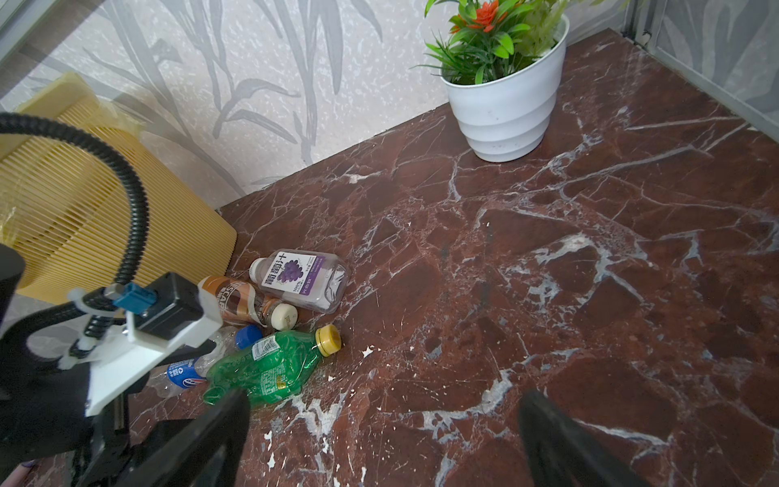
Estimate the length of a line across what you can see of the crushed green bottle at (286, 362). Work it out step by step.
Actual span ~ 16.5 cm
Edge pixels: (203, 400), (340, 339)
Span in the image = sqrt((340 - 203)**2 + (400 - 339)**2) = 150 px
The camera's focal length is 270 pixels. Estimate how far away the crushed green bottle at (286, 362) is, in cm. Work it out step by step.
Depth = focal length * actual span / span in the image = 270 * 16.5 / 150 = 29.7 cm
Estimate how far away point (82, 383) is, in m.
0.188
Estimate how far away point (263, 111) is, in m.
0.538
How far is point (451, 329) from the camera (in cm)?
27.8
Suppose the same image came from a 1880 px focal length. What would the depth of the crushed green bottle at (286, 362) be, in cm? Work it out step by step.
Depth = focal length * actual span / span in the image = 1880 * 16.5 / 150 = 206.8 cm
